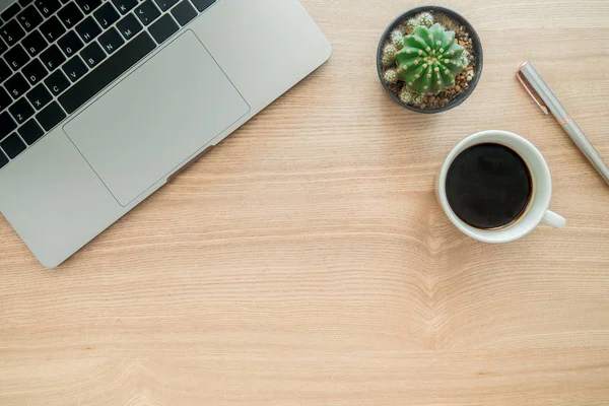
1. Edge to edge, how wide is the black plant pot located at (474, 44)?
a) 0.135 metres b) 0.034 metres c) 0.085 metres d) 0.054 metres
c)
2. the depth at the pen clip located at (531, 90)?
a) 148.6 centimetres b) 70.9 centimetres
b)
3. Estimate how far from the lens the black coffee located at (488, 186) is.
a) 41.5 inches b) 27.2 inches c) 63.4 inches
b)
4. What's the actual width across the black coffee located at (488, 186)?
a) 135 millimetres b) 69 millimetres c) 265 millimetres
b)
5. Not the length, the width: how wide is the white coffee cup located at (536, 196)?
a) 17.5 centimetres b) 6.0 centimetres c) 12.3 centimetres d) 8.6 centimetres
d)
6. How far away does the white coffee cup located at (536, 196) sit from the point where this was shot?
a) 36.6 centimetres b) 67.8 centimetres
b)
